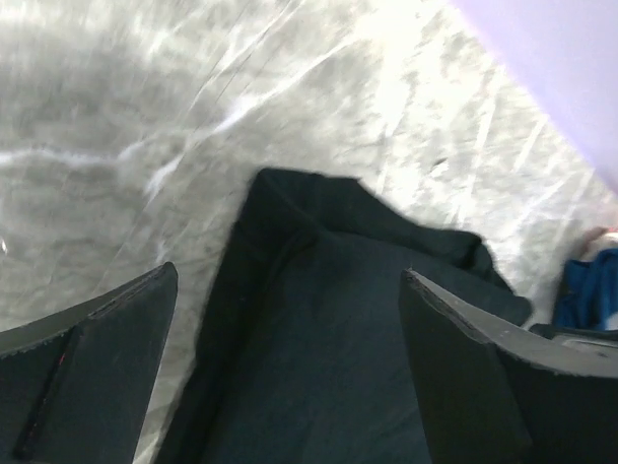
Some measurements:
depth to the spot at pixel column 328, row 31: 19 centimetres
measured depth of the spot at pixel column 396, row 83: 23 centimetres
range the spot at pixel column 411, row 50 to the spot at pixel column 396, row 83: 2 centimetres
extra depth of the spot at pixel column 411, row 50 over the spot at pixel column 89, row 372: 14 centimetres
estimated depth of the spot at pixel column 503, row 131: 31 centimetres
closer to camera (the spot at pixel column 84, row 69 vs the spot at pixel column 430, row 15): the spot at pixel column 84, row 69
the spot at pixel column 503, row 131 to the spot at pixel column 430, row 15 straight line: 12 centimetres
